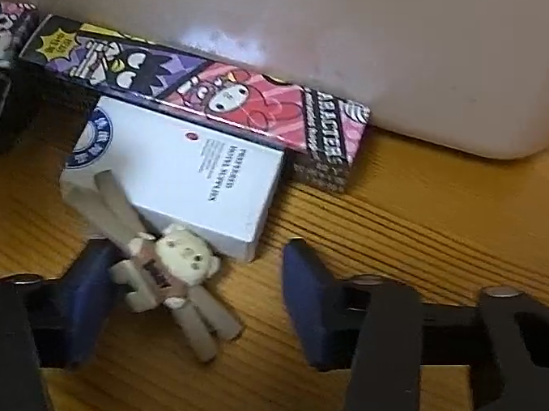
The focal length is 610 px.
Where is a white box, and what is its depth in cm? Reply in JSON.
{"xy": [187, 174], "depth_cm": 17.3}
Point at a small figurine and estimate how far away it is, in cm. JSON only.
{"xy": [164, 273], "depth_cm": 15.6}
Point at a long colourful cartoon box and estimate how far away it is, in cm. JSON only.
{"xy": [317, 126], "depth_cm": 17.7}
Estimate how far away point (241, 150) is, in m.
0.177
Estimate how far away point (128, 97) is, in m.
0.186
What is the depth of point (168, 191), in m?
0.170
